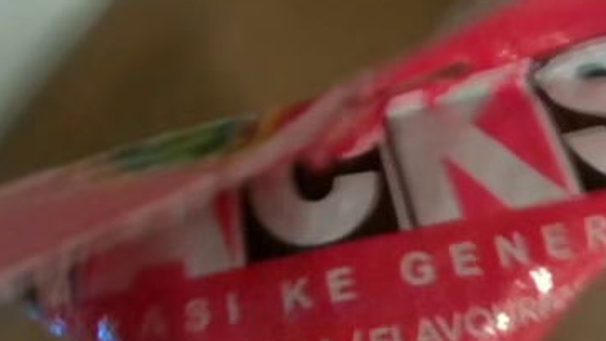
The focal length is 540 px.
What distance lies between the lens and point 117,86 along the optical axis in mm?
315

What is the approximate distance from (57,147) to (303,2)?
0.539 feet

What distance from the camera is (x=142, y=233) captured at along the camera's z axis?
0.271 ft

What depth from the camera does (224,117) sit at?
0.955 feet

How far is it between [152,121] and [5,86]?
3.39 inches

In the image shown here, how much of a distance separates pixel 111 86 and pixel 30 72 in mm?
48

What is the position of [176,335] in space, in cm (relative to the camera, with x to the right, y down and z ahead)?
(-1.7, 2.2, 7.3)

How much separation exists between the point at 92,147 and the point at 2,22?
0.249 feet

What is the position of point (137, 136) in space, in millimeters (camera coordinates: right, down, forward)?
(-91, -19, 307)

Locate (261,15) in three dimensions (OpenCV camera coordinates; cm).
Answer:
(-2.2, -8.2, 29.3)

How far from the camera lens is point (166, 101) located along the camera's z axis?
305mm

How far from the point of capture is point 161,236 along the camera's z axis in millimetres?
82

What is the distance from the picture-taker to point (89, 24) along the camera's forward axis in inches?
12.79

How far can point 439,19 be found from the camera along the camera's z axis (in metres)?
0.264

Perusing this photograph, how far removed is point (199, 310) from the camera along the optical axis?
0.074 metres

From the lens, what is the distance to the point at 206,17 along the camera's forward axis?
0.303m
